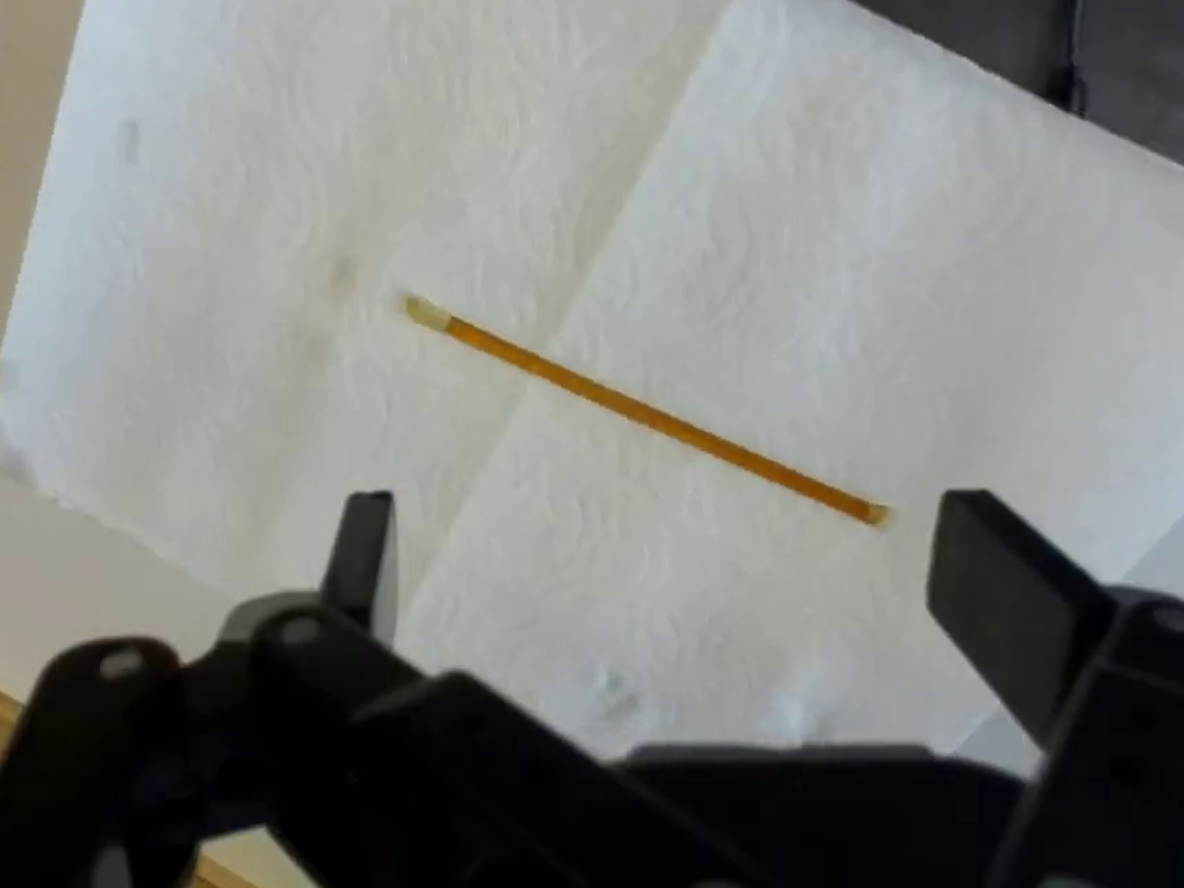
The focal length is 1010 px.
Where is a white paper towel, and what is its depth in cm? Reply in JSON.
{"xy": [519, 110], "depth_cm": 29.9}
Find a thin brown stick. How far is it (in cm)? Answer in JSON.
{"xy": [873, 512], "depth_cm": 31.0}
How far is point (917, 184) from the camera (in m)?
0.276
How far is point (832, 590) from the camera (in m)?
0.322
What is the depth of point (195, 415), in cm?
36.7
